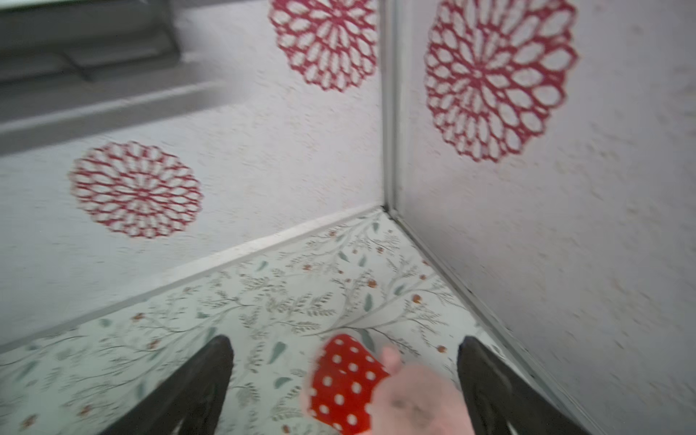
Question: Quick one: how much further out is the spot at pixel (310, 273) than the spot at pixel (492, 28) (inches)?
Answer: ~7.4 inches

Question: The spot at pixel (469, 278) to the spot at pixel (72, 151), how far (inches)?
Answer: ~26.5 inches

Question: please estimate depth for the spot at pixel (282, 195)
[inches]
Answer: ~20.3 inches

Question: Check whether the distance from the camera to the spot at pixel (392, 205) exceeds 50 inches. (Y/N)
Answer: N

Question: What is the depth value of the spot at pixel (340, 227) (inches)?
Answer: ~21.9 inches

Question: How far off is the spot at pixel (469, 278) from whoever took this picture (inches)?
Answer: ~17.5 inches

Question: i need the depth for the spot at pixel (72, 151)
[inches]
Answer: ~14.4 inches

